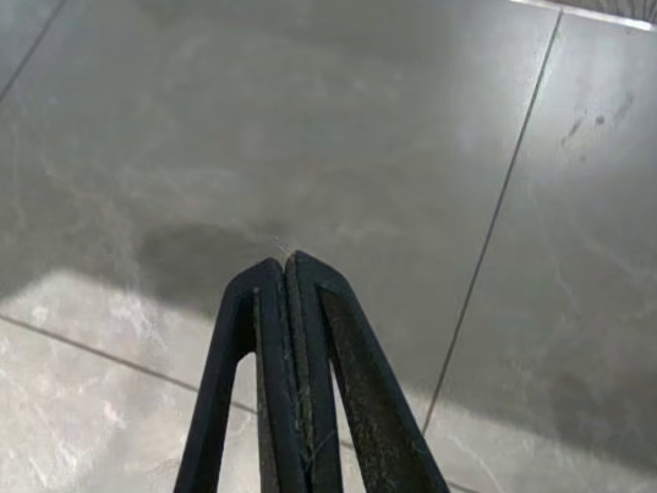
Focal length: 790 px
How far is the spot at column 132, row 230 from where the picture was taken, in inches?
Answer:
32.4 in
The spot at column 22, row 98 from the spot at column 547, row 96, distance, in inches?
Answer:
23.5 in
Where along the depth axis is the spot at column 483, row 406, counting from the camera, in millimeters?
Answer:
732 mm
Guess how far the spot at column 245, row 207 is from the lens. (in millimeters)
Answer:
839 mm
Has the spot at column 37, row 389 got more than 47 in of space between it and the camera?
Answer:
no
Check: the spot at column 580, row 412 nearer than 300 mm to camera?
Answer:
no
